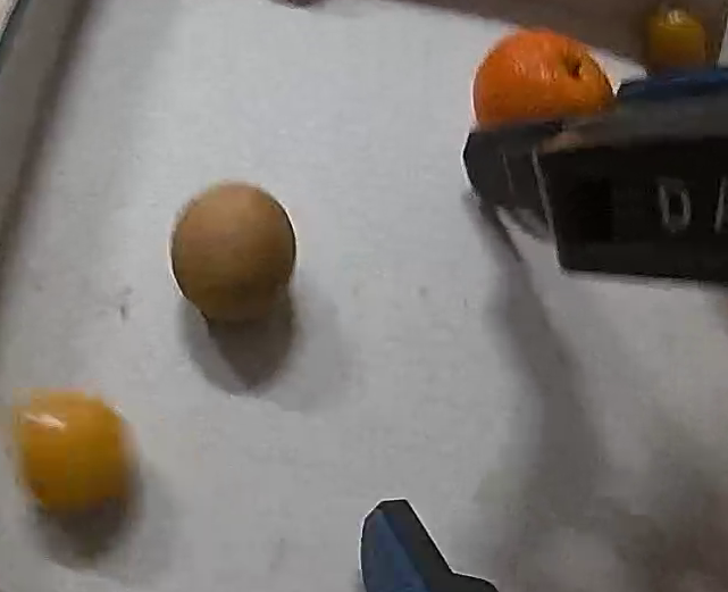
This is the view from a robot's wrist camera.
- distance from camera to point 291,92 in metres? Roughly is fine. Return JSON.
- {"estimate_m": 0.17}
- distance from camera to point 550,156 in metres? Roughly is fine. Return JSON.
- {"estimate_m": 0.09}
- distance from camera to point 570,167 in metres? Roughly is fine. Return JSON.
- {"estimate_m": 0.09}
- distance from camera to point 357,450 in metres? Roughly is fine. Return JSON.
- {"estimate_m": 0.14}
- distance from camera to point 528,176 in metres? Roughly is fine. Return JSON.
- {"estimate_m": 0.14}
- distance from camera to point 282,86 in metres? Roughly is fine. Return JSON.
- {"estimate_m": 0.17}
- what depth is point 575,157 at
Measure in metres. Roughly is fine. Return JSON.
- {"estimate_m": 0.09}
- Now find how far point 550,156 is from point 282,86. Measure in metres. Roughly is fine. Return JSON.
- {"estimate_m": 0.10}
